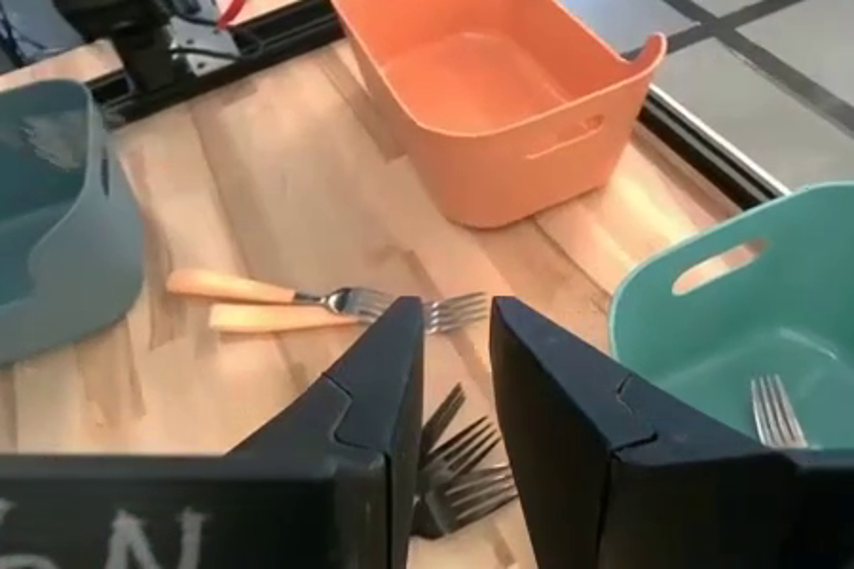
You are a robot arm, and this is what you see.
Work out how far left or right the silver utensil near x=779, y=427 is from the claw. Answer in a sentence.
The arm's lateral step to align the jaws with the silver utensil near x=779, y=427 is 20.0 cm right.
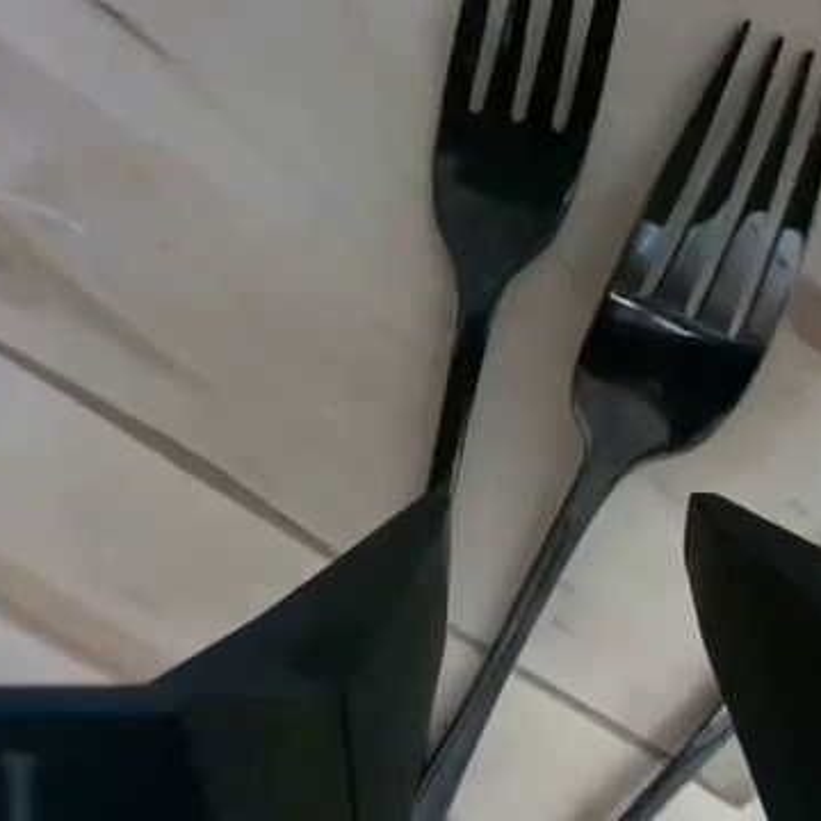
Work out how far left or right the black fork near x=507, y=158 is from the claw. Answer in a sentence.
The arm's lateral step to align the jaws with the black fork near x=507, y=158 is 1.2 cm left.
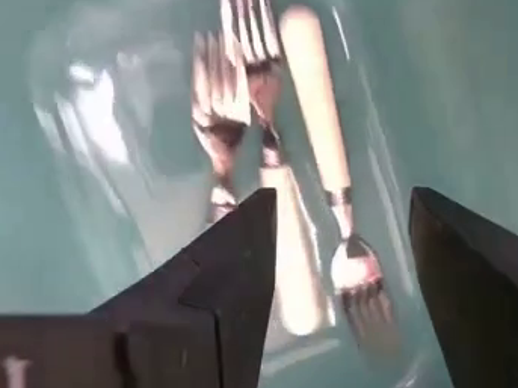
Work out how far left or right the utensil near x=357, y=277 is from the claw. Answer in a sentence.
The arm's lateral step to align the jaws with the utensil near x=357, y=277 is 1.4 cm right.
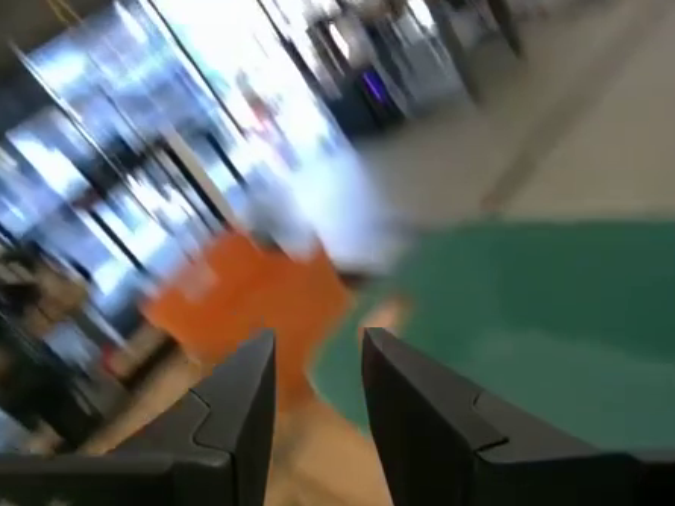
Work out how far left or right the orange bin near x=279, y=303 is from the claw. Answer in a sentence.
The arm's lateral step to align the jaws with the orange bin near x=279, y=303 is 1.4 cm left.
